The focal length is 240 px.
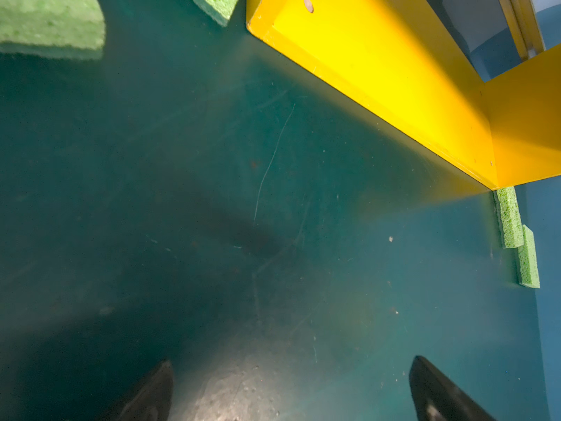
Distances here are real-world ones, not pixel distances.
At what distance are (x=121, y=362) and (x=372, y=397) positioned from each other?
168mm

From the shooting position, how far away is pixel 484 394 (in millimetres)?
278

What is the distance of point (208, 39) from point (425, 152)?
0.258 meters

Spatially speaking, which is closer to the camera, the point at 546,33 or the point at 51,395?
the point at 51,395

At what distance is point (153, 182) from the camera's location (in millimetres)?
111

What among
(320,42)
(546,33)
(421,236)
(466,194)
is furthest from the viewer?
(546,33)

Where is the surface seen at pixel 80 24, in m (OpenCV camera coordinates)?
(-0.070, -0.061, 0.091)

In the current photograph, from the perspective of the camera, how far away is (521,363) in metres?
0.383

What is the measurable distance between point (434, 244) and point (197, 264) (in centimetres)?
25.7

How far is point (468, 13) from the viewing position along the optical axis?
42.0 cm

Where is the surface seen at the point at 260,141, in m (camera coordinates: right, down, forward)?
(-0.012, -0.039, 0.148)

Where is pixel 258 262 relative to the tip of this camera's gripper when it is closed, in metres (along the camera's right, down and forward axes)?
(-0.016, -0.029, 0.043)

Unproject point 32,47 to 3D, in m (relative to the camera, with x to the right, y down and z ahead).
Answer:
(-0.092, -0.056, 0.097)

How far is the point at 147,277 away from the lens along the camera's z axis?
103 millimetres

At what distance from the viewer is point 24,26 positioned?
87mm

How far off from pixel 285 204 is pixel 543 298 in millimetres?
740

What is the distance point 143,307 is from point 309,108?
0.506ft

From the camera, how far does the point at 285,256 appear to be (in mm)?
144

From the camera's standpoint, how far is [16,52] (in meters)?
0.095

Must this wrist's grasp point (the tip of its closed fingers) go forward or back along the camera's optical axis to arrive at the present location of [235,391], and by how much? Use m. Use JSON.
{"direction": "forward", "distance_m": 0.023}

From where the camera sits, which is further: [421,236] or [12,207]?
[421,236]

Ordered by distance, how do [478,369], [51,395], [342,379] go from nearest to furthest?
[51,395] < [342,379] < [478,369]

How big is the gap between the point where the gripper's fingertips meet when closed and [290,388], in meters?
0.056

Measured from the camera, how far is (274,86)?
16.1 centimetres

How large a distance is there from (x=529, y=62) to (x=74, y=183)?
61.7 centimetres

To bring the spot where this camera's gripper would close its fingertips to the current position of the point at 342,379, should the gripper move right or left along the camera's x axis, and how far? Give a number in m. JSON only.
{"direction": "right", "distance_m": 0.039}

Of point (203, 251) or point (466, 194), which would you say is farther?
point (466, 194)
